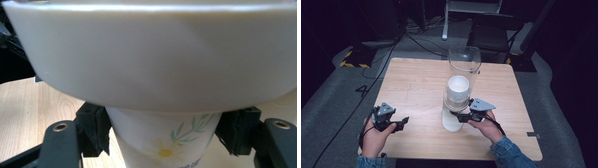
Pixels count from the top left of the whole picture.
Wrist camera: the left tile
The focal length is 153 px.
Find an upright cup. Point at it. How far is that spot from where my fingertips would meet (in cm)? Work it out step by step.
Where the fingertips would meet: pixel (160, 92), depth ≈ 11.2 cm
Upright cup: pixel (164, 143), depth ≈ 6.6 cm
Forward = object depth − fingertip depth = 6.6 − 11.2 = -4.6 cm
Right of the fingertips ≈ -0.2 cm
Down from the fingertips ≈ 1.9 cm
Total distance = √(forward² + right² + down²) = √((-4.6)² + (-0.2)² + 1.9²) = 5.0 cm
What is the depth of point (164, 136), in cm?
6.3
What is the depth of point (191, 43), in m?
0.04
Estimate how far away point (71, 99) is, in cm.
31.6
